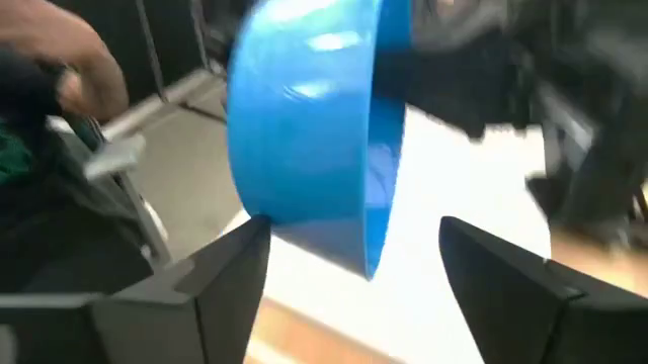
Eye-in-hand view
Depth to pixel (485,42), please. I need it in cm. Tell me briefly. In camera coordinates, pixel (485,42) has a depth of 14.1cm.
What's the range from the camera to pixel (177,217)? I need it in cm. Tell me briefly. From the viewpoint of this photo, pixel (177,217) is 153.9cm away.
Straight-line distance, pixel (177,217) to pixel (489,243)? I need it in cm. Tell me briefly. A string stretched from pixel (177,217) to pixel (489,243) would measure 163.6cm.
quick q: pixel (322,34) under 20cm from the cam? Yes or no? yes
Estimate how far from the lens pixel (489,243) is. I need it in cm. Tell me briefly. The image puts pixel (489,243) at a depth of 8.3cm.
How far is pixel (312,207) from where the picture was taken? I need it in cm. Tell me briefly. The distance between the lens and pixel (312,207) is 10.0cm.
